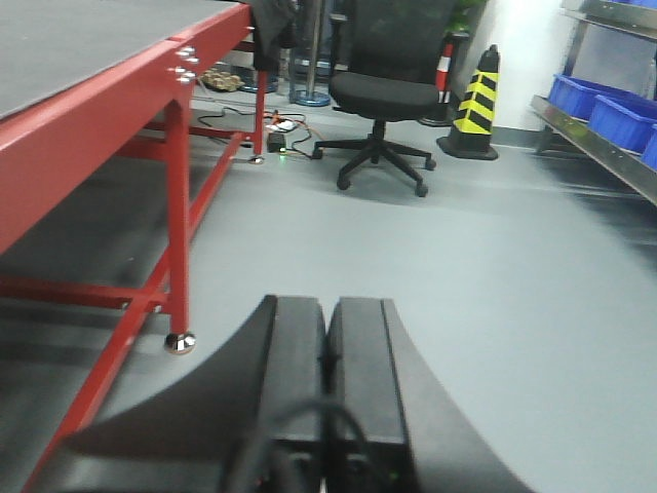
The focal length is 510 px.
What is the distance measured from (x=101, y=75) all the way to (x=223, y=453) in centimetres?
72.4

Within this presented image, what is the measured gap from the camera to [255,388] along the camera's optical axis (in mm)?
81

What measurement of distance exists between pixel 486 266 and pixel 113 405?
1.426 metres

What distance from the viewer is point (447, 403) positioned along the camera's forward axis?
0.085 metres

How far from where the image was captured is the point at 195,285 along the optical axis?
5.247 ft

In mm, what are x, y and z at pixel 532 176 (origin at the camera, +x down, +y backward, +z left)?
(-273, -3023, -1284)

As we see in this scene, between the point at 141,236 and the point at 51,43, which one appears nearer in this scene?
the point at 51,43

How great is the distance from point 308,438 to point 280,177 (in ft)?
8.207

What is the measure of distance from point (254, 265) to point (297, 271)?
15.3cm

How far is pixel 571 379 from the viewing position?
1.452 meters

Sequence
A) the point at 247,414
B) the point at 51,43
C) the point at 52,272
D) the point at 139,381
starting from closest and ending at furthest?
1. the point at 247,414
2. the point at 51,43
3. the point at 139,381
4. the point at 52,272

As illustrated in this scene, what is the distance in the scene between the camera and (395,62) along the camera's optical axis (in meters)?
2.631

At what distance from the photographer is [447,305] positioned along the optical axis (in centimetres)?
171.3

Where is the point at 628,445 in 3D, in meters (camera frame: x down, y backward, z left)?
(0.554, -1.258, -0.776)

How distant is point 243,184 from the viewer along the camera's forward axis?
2.397 meters

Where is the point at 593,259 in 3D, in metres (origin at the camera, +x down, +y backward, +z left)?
(0.157, -2.155, -1.174)

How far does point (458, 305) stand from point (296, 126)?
1.897 meters

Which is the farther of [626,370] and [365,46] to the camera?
[365,46]

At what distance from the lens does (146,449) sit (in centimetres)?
6.1

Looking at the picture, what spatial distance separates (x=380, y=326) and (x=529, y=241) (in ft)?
7.593

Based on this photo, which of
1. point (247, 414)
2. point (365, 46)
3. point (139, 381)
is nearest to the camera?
point (247, 414)

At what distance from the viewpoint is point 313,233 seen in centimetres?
206.9

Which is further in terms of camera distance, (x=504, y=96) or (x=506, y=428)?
(x=504, y=96)
